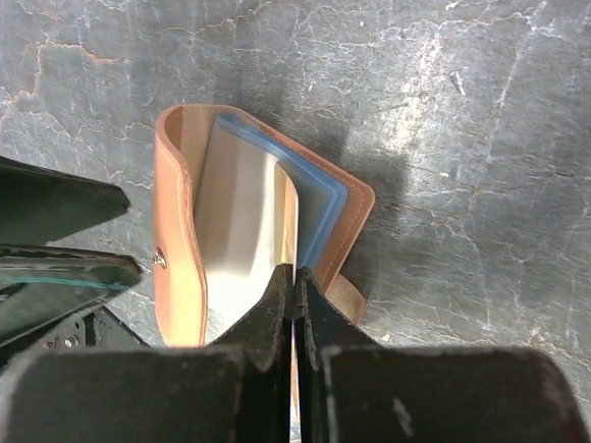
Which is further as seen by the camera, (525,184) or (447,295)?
(447,295)

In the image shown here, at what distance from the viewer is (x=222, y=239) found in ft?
0.57

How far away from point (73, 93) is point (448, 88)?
22.4 cm

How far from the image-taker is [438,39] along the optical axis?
125 mm

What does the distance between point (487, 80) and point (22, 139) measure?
32.2 cm

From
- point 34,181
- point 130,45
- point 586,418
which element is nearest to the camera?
point 586,418

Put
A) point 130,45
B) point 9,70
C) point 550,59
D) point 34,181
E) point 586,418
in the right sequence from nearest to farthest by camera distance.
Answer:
point 550,59, point 586,418, point 34,181, point 130,45, point 9,70

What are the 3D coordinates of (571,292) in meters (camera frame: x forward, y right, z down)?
(0.123, 0.087, 0.023)

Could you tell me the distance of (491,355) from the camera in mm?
34

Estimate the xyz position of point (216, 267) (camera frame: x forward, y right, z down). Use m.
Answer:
(0.177, -0.035, 0.020)

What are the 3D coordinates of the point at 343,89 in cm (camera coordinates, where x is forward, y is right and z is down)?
(14.7, 1.8, -4.9)

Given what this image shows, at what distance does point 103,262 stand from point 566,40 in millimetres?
156

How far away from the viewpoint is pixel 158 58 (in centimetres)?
19.6

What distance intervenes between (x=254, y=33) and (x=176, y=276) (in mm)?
101

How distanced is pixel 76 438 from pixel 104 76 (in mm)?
235

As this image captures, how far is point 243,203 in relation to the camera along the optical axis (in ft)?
0.55

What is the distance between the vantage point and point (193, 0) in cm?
17.4

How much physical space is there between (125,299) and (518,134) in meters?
0.27

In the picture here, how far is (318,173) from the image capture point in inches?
6.01

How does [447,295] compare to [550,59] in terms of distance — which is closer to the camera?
[550,59]

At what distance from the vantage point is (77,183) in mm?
168

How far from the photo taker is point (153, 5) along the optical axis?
18.8 cm

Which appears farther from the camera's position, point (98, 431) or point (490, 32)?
point (490, 32)
